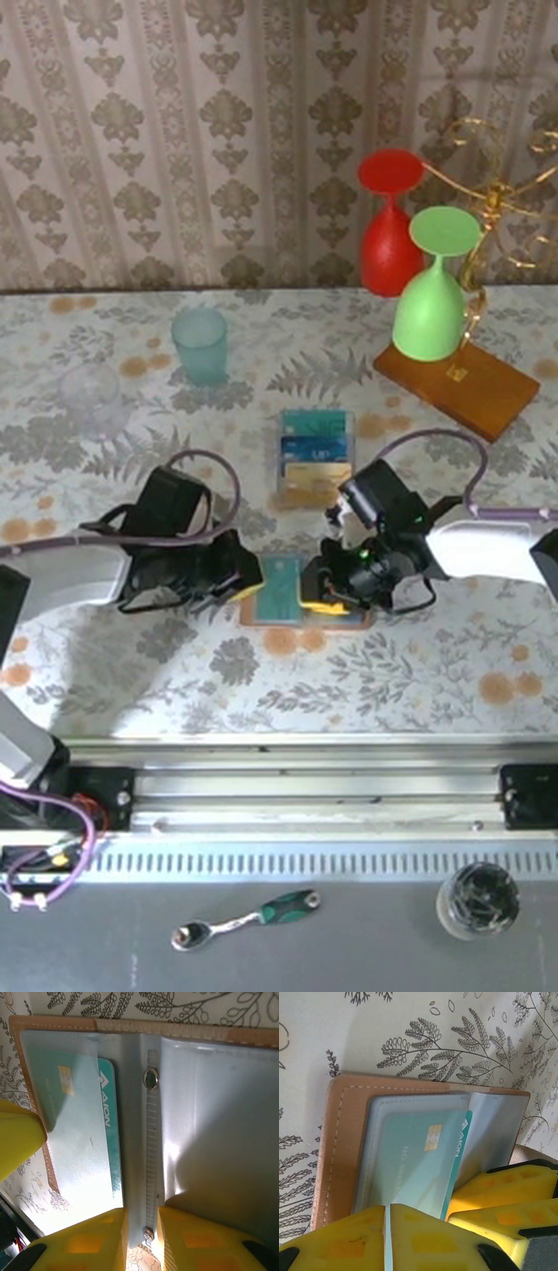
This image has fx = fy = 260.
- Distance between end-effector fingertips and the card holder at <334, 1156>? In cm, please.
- around 3.2 cm
